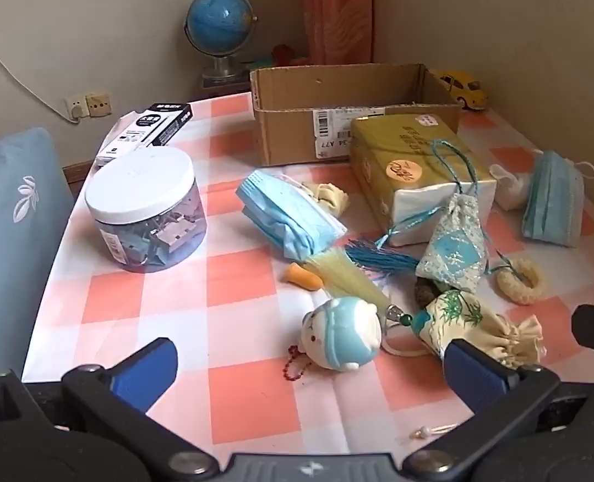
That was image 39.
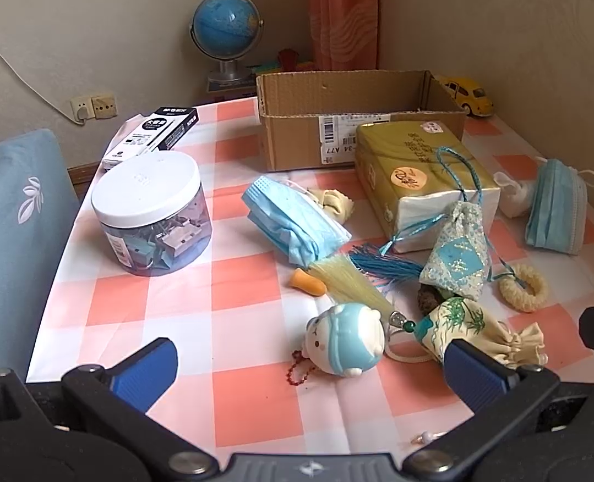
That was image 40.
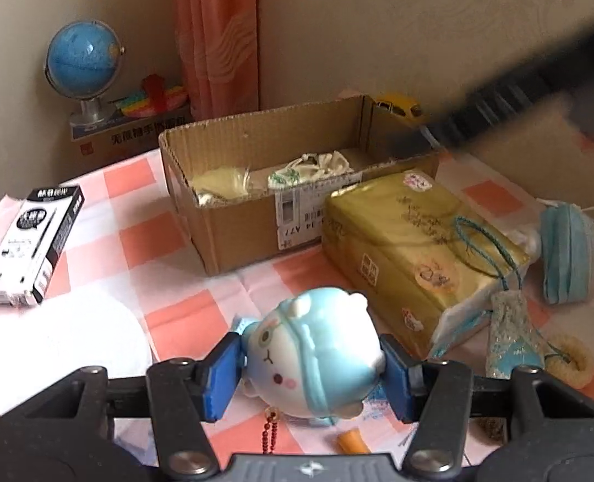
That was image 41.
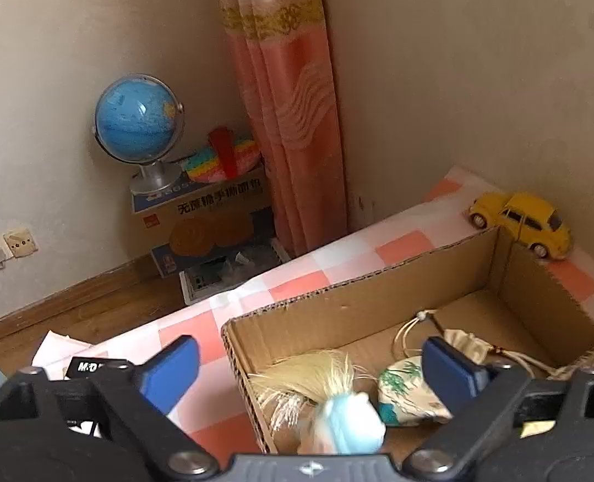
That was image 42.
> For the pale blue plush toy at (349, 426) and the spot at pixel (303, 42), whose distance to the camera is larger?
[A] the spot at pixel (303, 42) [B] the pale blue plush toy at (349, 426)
[A] the spot at pixel (303, 42)
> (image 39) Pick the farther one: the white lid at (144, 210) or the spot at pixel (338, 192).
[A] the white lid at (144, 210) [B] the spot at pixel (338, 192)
[B] the spot at pixel (338, 192)
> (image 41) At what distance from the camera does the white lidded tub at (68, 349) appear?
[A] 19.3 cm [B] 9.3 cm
[A] 19.3 cm
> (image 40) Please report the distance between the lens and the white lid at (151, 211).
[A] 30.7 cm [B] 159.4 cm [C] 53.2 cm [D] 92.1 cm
[A] 30.7 cm
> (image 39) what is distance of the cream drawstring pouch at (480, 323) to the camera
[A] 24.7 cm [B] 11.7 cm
[A] 24.7 cm
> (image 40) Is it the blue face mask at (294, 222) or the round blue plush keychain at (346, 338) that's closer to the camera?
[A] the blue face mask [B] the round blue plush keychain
[B] the round blue plush keychain
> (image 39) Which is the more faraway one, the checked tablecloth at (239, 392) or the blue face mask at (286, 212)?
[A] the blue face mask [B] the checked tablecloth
[A] the blue face mask
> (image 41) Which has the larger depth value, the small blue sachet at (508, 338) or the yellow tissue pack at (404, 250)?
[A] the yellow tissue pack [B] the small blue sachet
[A] the yellow tissue pack
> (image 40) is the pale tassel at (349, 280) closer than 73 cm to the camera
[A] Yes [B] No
[A] Yes
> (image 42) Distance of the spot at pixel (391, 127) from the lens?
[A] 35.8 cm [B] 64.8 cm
[B] 64.8 cm
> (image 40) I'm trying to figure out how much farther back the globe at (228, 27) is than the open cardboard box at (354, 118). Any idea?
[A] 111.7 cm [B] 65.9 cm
[B] 65.9 cm
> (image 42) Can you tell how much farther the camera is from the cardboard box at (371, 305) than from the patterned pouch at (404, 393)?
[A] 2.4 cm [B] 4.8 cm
[B] 4.8 cm
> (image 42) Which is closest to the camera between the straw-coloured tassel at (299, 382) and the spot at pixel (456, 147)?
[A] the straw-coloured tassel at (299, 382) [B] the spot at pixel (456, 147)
[A] the straw-coloured tassel at (299, 382)
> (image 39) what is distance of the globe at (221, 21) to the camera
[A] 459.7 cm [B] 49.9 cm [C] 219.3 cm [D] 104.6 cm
[D] 104.6 cm
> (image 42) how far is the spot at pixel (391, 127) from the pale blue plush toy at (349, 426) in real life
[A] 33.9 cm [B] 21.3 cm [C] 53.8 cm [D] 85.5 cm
[C] 53.8 cm
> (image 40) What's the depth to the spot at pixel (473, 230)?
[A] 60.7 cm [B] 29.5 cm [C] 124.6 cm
[B] 29.5 cm
